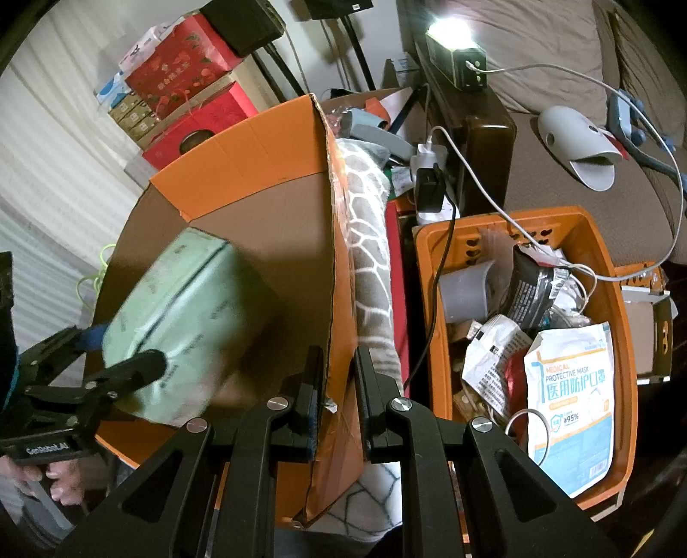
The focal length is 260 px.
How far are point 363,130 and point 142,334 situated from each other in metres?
0.56

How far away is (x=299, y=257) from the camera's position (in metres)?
0.24

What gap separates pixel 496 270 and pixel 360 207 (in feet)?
0.53

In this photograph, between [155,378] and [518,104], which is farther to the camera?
[518,104]

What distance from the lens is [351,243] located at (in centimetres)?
21.8

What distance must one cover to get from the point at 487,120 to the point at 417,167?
0.537 feet

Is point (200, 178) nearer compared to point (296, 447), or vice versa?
point (296, 447)

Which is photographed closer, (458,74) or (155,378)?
(155,378)

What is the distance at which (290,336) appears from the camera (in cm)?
20.5

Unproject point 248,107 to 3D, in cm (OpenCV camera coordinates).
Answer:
(-22.3, -44.1, 52.2)

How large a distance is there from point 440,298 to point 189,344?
0.23m

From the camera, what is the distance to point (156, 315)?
0.12 meters

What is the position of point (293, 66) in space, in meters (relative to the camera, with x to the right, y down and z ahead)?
(-0.164, -0.815, 0.725)

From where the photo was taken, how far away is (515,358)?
0.626 feet

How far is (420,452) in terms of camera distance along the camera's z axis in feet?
0.19

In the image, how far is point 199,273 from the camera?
13.3 cm

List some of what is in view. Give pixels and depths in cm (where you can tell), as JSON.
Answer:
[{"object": "orange plastic basket", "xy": [618, 309]}, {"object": "sofa", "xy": [533, 165], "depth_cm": 38.7}, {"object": "mask pack", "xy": [571, 408]}, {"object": "giraffe-print cloth", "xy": [369, 241], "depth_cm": 22.8}]

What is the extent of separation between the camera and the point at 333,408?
9.1cm
